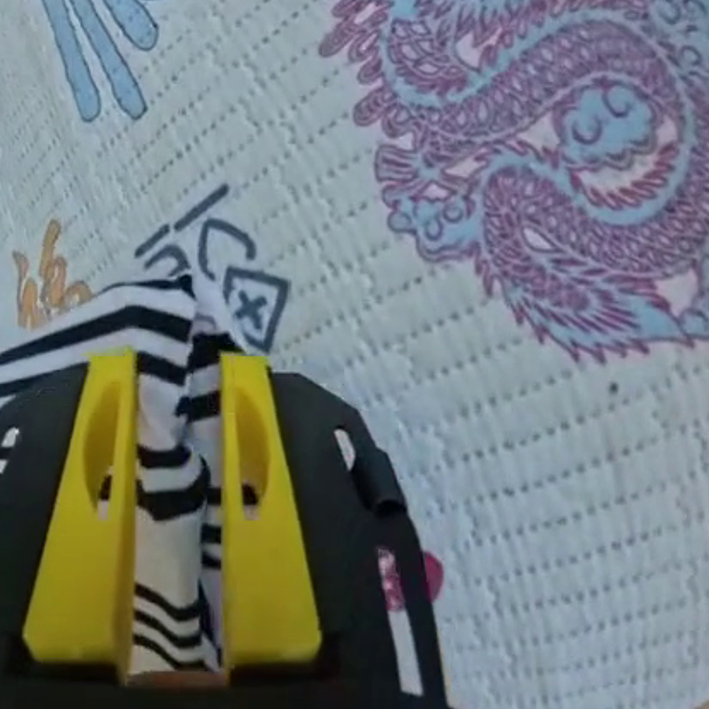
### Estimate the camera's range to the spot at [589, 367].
5 inches

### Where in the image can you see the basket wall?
I don't see any basket wall in this image.

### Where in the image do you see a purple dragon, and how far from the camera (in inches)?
[557, 100], 4 inches

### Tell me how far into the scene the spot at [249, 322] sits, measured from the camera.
6 inches

